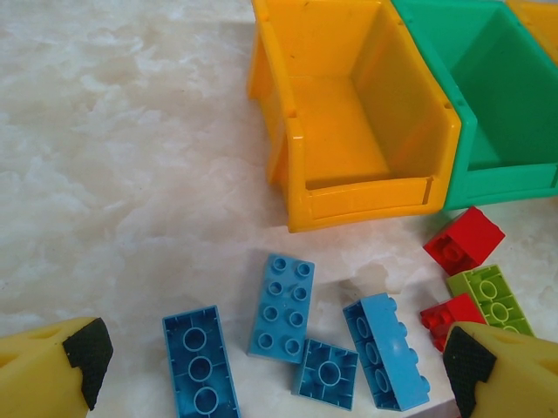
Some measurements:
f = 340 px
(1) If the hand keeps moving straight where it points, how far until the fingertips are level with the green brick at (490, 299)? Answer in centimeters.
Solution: approximately 11.9 centimeters
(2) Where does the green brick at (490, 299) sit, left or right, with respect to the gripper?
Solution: right
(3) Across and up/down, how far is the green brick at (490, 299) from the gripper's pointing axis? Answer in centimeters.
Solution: right 15.0 centimeters, then down 8.7 centimeters
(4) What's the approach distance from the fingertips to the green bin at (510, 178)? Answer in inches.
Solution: approximately 7.1 inches
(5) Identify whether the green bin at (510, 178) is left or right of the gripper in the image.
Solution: right
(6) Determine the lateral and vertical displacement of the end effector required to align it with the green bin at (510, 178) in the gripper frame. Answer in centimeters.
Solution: right 18.3 centimeters, then down 2.1 centimeters
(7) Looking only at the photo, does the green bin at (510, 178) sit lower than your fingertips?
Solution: no
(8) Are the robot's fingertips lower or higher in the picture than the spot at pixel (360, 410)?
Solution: higher
